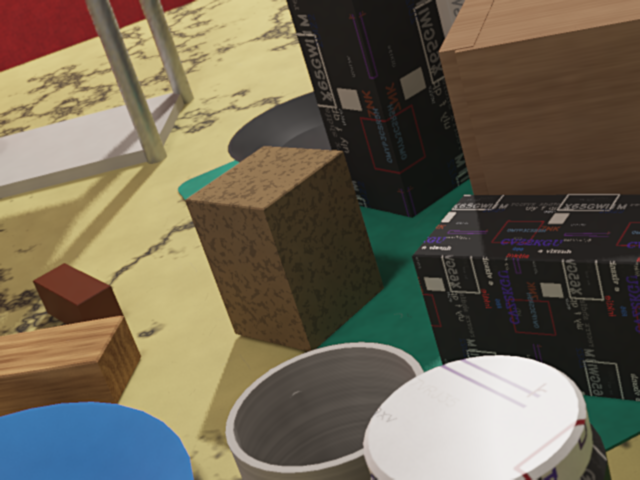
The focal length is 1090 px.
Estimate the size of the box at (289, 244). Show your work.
Real size ≈ 12.2 cm
Opposite edges: (255, 152), (325, 340)
Size in pixels = √((325 - 255)² + (340 - 152)²) = 201 px
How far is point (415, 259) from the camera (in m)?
0.531
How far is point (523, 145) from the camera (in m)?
0.549
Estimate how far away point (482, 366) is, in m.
0.348
